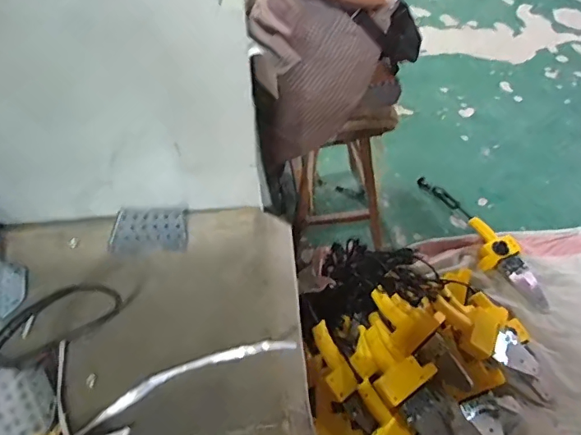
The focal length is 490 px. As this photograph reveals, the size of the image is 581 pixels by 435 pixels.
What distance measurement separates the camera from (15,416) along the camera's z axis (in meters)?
0.366

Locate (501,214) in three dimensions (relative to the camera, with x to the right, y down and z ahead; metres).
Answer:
(0.756, -0.010, 1.694)

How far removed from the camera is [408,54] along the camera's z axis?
3.504 ft

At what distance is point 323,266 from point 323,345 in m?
0.340

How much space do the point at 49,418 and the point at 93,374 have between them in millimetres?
41

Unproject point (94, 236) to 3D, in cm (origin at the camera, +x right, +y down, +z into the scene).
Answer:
(-19.3, 1.9, 49.4)

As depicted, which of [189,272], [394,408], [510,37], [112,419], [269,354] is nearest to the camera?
[112,419]

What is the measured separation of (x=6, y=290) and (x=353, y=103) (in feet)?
2.589

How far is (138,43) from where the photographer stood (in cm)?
37.5

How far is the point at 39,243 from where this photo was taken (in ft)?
1.626

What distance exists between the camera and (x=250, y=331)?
42.3 cm

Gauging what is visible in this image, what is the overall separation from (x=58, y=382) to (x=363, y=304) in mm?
953

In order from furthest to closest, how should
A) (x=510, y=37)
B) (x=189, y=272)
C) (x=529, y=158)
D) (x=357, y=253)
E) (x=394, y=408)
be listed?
1. (x=510, y=37)
2. (x=529, y=158)
3. (x=357, y=253)
4. (x=394, y=408)
5. (x=189, y=272)

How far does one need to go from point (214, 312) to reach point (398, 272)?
96.1 centimetres

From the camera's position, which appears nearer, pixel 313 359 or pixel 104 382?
pixel 104 382

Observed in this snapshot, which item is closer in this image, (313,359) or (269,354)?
(269,354)

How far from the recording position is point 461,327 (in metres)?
1.121

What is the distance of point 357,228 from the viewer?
4.889 ft

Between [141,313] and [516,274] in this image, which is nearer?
[141,313]

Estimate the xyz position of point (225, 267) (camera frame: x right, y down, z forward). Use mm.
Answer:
(-60, 47, 458)

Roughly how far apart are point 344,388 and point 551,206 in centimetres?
116.5

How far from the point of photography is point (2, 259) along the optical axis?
47.0cm

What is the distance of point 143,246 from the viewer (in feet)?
1.575
